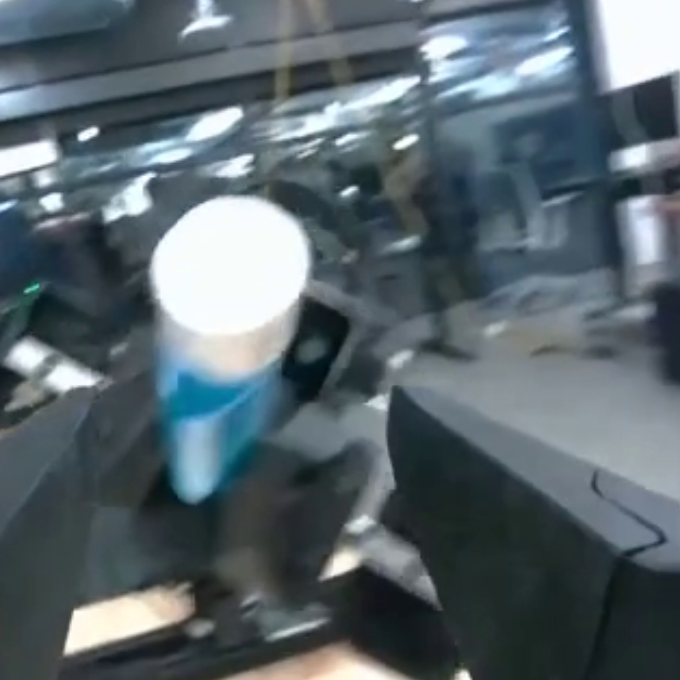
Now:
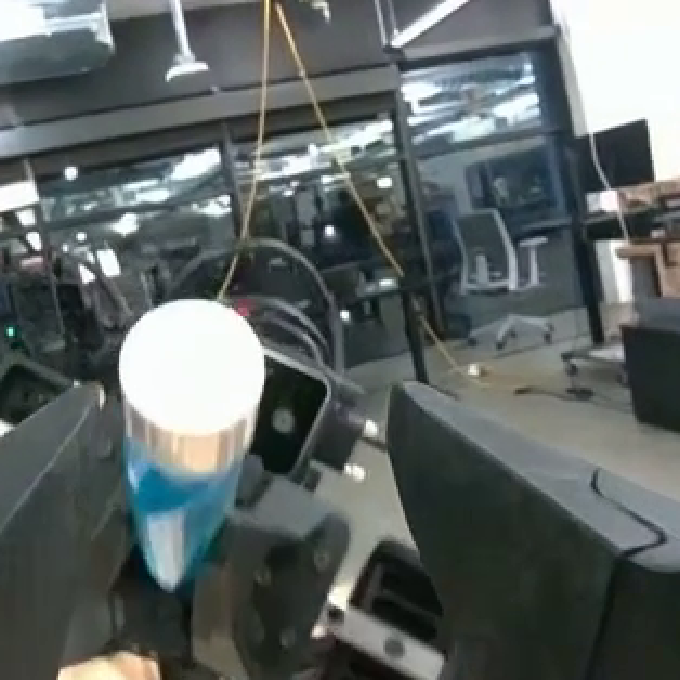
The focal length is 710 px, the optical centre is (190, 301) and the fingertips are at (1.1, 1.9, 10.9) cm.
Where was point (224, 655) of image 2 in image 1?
[253, 566]
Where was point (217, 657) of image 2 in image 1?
[246, 568]
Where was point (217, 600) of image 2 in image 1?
[246, 515]
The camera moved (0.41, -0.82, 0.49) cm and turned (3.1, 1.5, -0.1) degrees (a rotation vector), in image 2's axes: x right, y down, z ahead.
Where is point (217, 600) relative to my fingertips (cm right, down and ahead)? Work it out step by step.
Same point in image 1: (246, 515)
Lens distortion: small
Corrected for the turn = (246, 515) rotated by (-3.1, -1.5, 0.1) degrees = (228, 557)
Disparity in y = 557 - 600 = -43 px
Pixels from centre = 557 - 301 = 256 px
Depth = (focal length · move down - pixels from centre · move ahead) / disparity = (710 · (-0.82) - 256 · 0.49) / (-43) = (-582.2 - 125.44) / (-43) = -707.64 / (-43) = 16.5 cm
Right of the camera = (x - centre x) · depth / focal length = (217 - 190) · 16.5 / 710 = 0.6 cm
Down from the camera = (y - centre y) · depth / focal length = (600 - 301) · 16.5 / 710 = 6.9 cm
Offset = (right, down, depth) - fingertips = (0.6, 6.9, 16.5) - (1.1, 1.9, 10.9) = (-0.5, 5.0, 5.6) cm
Would closing now pinch that exact spot? no
